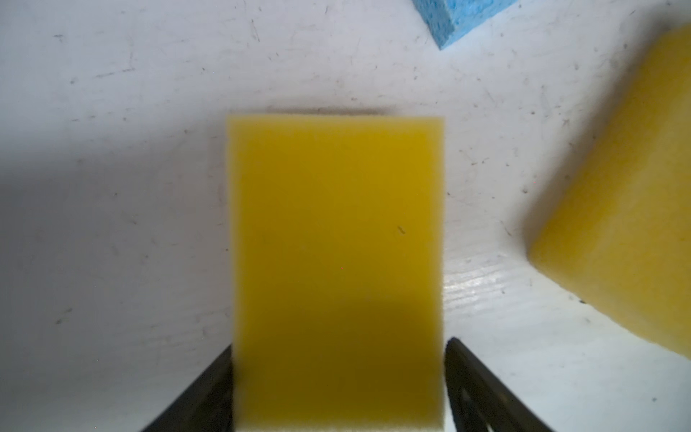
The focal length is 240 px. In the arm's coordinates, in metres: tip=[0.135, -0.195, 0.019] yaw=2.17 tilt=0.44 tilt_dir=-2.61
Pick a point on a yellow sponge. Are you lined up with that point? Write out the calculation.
Yellow sponge: pixel (613, 245)
Going straight down, the gripper lands at: (343, 330)
Offset right in the picture ≈ 0.093 m
Offset up in the picture ≈ 0.039 m
Picture right, in the arm's axes = (cos(yaw), sin(yaw)) = (cos(2.17), sin(2.17)) = (-0.564, 0.826)
Picture up, in the arm's axes = (-sin(yaw), cos(yaw)) = (-0.826, -0.564)
Move = offset right × picture right + offset up × picture up = 0.093 × (-0.564, 0.826) + 0.039 × (-0.826, -0.564) = (-0.085, 0.055) m
New position = tip + move = (0.135, -0.195) + (-0.085, 0.055) = (0.050, -0.140) m
Distance to move = √((-0.085)² + 0.055²) = 0.101 m
Lined up (within 0.02 m)? 0.101 ≥ 0.02, so no
